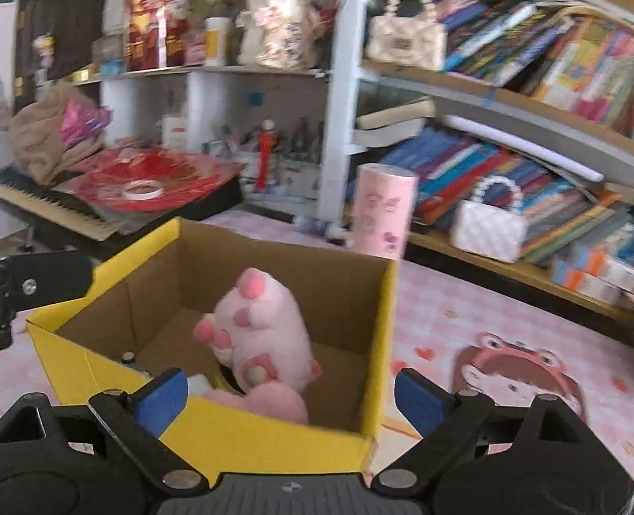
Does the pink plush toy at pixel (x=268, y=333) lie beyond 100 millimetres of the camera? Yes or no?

Yes.

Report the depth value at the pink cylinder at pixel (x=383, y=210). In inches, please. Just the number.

20.3

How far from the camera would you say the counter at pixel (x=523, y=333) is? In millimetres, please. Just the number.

476

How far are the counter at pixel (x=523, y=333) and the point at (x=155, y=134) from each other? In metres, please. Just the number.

1.227

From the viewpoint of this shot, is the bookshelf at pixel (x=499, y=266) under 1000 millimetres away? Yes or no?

Yes.

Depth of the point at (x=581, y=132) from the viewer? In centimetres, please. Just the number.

50.2

